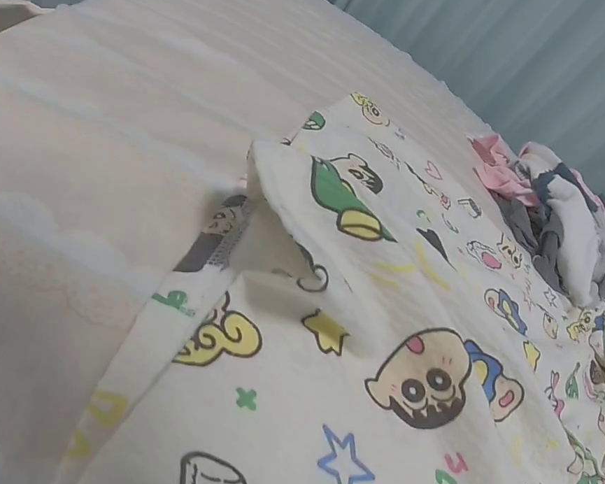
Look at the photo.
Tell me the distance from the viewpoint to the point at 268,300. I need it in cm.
Maybe 13.6 centimetres.

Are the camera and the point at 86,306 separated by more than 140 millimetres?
No

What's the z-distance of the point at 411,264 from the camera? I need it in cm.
Around 15.1 centimetres.

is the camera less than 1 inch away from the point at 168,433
No

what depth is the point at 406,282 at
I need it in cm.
Around 15.0 centimetres.

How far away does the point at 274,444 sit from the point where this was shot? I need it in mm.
I'd say 98 millimetres.

